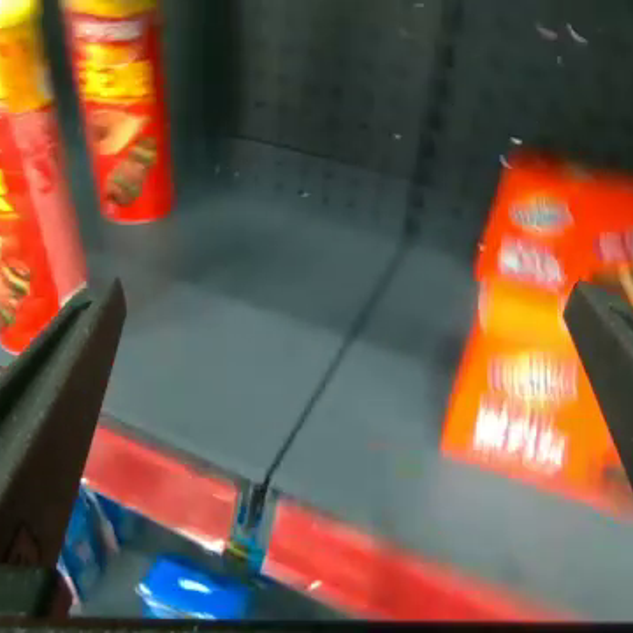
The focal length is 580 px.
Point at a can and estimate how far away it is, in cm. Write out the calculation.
Location: (132, 190)
Edge pixels: (83, 113), (162, 106)
Apparent span = √((162 − 83)² + (113 − 106)²) = 79 px
Real span ≈ 6.4 cm
Depth = focal length × real span ÷ apparent span = 580 × 6.4 ÷ 79 = 47.0 cm
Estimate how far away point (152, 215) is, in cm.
53.9
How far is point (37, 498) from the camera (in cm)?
8.1
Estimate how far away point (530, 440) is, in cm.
32.0
